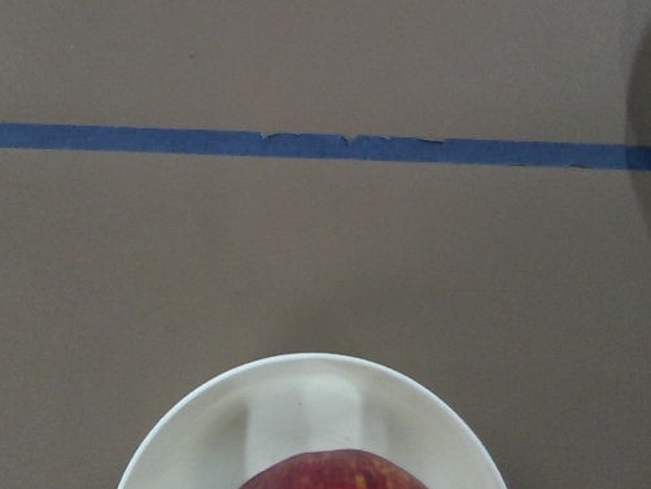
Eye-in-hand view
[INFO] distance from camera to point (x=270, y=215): 0.226 m
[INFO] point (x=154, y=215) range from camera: 0.225 m
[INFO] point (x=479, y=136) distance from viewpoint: 0.233 m
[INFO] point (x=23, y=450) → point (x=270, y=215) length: 0.124 m
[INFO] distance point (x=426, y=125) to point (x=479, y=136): 0.021 m
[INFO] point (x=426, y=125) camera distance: 0.232 m
